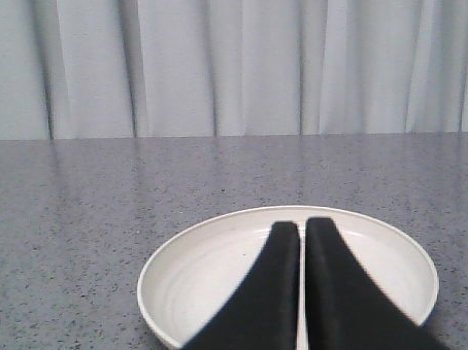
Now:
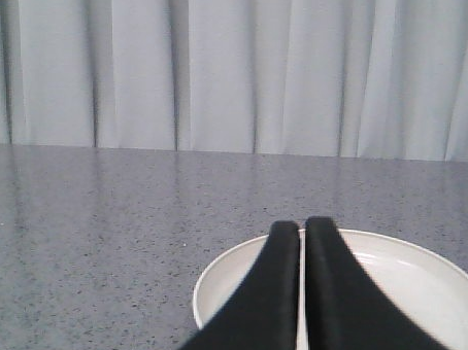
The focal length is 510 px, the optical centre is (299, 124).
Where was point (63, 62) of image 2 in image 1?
[9, 53]
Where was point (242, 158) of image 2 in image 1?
[202, 141]
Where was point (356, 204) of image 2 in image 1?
[314, 180]
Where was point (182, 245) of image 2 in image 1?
[136, 232]
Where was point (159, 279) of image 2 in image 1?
[110, 268]
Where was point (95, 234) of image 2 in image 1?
[46, 227]
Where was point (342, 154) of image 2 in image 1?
[304, 132]
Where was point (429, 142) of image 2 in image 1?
[389, 115]
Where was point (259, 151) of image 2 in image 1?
[219, 134]
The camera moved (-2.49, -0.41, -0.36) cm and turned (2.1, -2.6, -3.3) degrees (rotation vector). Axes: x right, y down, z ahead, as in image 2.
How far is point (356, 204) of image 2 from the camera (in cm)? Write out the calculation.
Same point in image 1: (314, 180)
Lens distortion: small
With the camera's turn undone = (314, 180) rotated by (-2.1, 2.6, 3.3) degrees = (334, 201)
Parallax in x = 334 − 356 = -22 px
Pixels from centre = 334 − 299 = 35 px
Depth = (focal length × move right − pixels from centre × move ahead) / parallax = (510 × (-2.49) − 35 × (-0.36)) / (-22) = (-1269.9 − (-12.6)) / (-22) = -1257.3 / (-22) = 57.1 cm
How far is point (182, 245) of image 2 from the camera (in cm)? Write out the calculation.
Same point in image 1: (136, 232)
Lens distortion: small
With the camera's turn undone = (136, 232) rotated by (-2.1, 2.6, 3.3) degrees = (154, 241)
Parallax in x = 154 − 182 = -28 px
Pixels from centre = 154 − 299 = -145 px
Depth = (focal length × move right − pixels from centre × move ahead) / parallax = (510 × (-2.49) − (-145) × (-0.36)) / (-28) = (-1269.9 − 52.2) / (-28) = -1322.1 / (-28) = 47.2 cm
